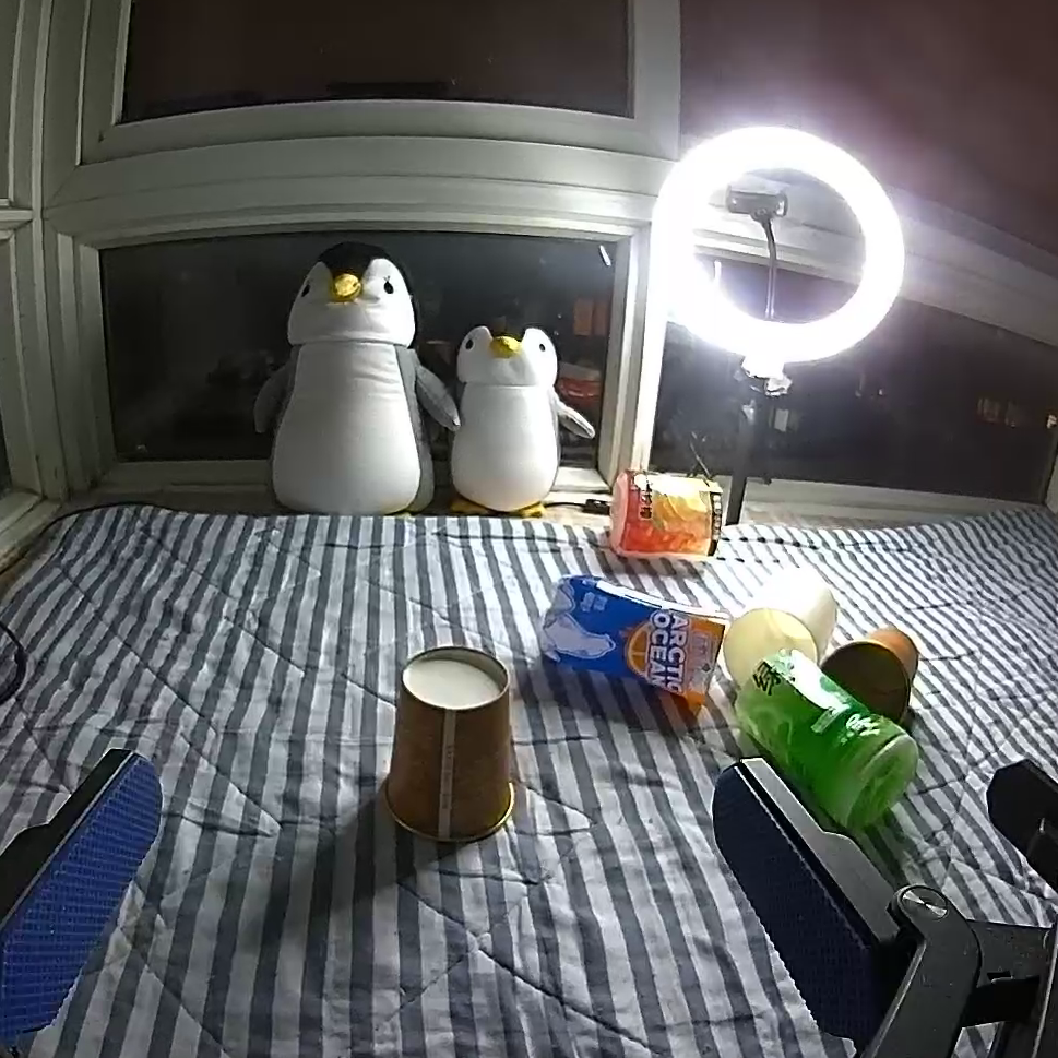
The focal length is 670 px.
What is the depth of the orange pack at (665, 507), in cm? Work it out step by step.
True size ≈ 8.2 cm
Edges: (661, 559), (669, 474)
Apparent size = √((669 − 661)² + (559 − 474)²) = 85 px
Depth = focal length × true size / apparent size = 670 × 8.2 / 85 = 64.6 cm
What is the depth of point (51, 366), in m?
0.726
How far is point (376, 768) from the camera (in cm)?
39.0
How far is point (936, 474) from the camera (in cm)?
86.9
